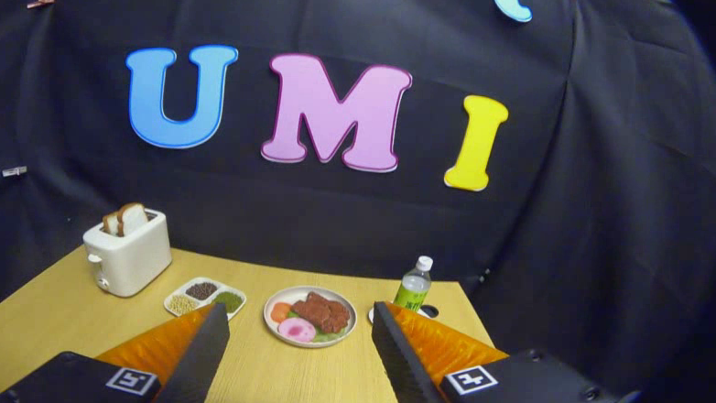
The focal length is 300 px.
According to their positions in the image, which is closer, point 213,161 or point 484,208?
point 213,161

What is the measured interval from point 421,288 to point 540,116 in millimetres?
740

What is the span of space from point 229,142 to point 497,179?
2.603 ft

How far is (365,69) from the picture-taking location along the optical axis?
69.5cm

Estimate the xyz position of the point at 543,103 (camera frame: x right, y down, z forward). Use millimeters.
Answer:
(624, -350, 796)

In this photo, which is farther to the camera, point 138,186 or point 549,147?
point 549,147

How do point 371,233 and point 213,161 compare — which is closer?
point 213,161

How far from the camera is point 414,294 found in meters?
0.535

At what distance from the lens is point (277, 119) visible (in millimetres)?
712

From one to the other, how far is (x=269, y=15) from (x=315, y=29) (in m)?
0.130

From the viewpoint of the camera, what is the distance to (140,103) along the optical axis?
62.5cm

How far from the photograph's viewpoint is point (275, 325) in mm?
552

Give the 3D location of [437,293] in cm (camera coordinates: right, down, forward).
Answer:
(22.2, 28.3, 76.4)

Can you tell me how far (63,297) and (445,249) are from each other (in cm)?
110.3

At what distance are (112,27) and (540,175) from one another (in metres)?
1.474

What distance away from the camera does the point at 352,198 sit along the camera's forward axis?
0.820 m

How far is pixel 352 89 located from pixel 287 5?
31.6 centimetres

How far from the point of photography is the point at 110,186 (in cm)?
70.3

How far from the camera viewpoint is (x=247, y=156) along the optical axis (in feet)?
2.414

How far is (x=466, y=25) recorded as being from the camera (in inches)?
26.79

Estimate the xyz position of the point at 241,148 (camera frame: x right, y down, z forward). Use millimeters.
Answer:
(-300, -158, 726)
